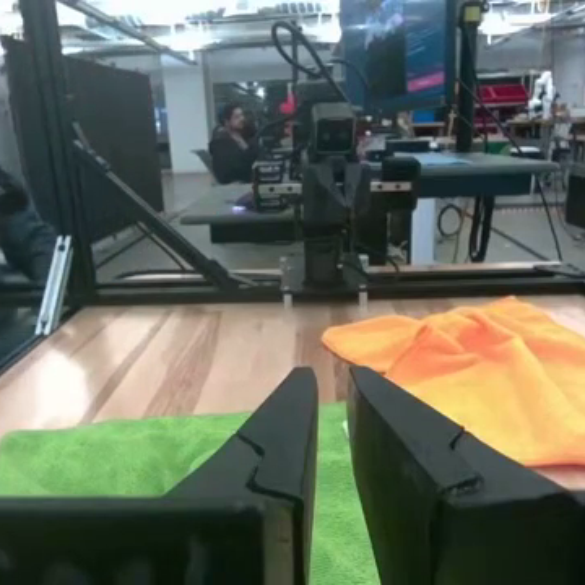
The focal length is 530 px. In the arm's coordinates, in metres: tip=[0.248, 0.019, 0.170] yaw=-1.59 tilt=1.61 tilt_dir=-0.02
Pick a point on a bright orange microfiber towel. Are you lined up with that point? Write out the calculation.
Bright orange microfiber towel: pixel (554, 398)
Going straight down, the gripper lands: below the picture
Offset right in the picture ≈ 0.233 m
Offset up in the picture ≈ 0.316 m
Picture right, in the arm's axes = (cos(yaw), sin(yaw)) = (cos(-1.59), sin(-1.59)) = (-0.019, -1.000)
Picture up, in the arm's axes = (-sin(yaw), cos(yaw)) = (1.000, -0.019)
Move = offset right · picture right + offset up · picture up = 0.233 · (-0.019, -1.000) + 0.316 · (1.000, -0.019) = (0.312, -0.239) m
Goal = tip + move = (0.248, 0.019) + (0.312, -0.239) = (0.560, -0.220) m
Length of the move = √(0.312² + (-0.239)²) = 0.393 m
Lined up (within 0.02 m)? 0.393 ≥ 0.02, so no
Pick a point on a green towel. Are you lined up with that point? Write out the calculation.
Green towel: pixel (117, 457)
Going straight down, the gripper lands: below the picture
Offset right in the picture ≈ -0.132 m
Offset up in the picture ≈ 0.239 m
Picture right, in the arm's axes = (cos(yaw), sin(yaw)) = (cos(-1.59), sin(-1.59)) = (-0.019, -1.000)
Picture up, in the arm's axes = (-sin(yaw), cos(yaw)) = (1.000, -0.019)
Move = offset right · picture right + offset up · picture up = -0.132 · (-0.019, -1.000) + 0.239 · (1.000, -0.019) = (0.242, 0.127) m
Goal = tip + move = (0.248, 0.019) + (0.242, 0.127) = (0.490, 0.146) m
Length of the move = √(0.242² + 0.127²) = 0.273 m
Lined up (within 0.02 m)? 0.273 ≥ 0.02, so no
